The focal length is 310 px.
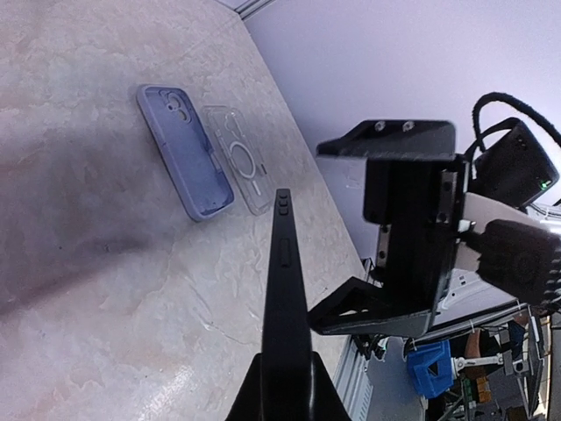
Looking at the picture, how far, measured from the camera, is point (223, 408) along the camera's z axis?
226mm

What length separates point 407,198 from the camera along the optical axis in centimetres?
19.5

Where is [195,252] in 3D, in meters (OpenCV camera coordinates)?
(-0.079, 0.038, 0.276)

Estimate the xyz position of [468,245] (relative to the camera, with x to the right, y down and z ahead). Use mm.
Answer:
(116, 21, 168)

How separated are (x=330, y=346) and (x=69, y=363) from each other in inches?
14.63

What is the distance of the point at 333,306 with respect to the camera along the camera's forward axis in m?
0.172

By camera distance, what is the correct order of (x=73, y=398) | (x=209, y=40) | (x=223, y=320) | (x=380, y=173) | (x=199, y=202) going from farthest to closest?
(x=209, y=40) → (x=199, y=202) → (x=223, y=320) → (x=380, y=173) → (x=73, y=398)

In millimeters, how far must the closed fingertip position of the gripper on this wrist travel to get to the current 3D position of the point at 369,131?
114

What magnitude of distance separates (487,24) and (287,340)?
0.802 meters

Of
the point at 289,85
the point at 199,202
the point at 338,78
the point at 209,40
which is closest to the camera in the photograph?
the point at 199,202

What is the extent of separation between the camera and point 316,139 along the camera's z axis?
29.83 inches

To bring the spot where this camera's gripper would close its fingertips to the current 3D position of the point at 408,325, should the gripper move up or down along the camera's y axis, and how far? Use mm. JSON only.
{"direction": "down", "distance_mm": 20}

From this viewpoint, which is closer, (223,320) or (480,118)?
(223,320)

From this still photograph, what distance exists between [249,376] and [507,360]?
993 millimetres

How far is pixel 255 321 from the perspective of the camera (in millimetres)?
312

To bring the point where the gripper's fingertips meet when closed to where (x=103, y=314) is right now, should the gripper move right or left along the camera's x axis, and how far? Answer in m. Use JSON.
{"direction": "left", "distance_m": 0.120}

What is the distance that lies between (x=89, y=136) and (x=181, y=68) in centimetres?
19.6

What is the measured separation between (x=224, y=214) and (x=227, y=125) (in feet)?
0.458

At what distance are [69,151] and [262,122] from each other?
36.7cm

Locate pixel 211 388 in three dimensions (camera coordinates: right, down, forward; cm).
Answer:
(-5.8, 14.8, 22.7)

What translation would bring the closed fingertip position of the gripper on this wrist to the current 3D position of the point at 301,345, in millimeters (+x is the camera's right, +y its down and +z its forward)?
(3, -21, -29)

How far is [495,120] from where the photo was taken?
1.868ft

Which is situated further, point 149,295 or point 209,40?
point 209,40

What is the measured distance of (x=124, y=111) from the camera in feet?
0.836

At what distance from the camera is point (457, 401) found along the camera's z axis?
2.922 m

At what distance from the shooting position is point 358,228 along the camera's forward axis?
2.546ft

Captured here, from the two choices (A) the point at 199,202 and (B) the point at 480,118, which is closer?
(A) the point at 199,202
